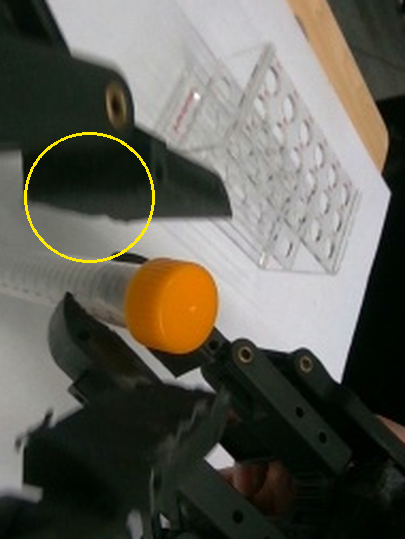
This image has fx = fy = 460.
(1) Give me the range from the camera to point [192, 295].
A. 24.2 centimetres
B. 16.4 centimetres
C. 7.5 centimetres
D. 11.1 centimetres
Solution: D.
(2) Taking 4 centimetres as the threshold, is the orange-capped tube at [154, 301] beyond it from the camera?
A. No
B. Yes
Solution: B.
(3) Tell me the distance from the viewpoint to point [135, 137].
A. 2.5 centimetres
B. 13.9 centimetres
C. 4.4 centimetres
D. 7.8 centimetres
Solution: D.
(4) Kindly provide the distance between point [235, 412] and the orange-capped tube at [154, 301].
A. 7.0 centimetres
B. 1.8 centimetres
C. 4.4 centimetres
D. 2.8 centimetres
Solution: A.
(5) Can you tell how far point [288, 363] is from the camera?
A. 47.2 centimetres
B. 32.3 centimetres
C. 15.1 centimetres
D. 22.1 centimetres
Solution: C.
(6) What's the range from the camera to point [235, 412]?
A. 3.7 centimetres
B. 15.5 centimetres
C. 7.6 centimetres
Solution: B.
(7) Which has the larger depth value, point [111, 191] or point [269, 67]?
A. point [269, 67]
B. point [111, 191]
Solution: A.
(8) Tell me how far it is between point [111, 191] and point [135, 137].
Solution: 1.0 centimetres
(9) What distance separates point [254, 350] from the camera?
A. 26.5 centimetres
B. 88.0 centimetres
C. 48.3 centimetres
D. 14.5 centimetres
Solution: D.
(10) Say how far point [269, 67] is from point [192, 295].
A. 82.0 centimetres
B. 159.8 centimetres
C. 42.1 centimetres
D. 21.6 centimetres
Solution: D.
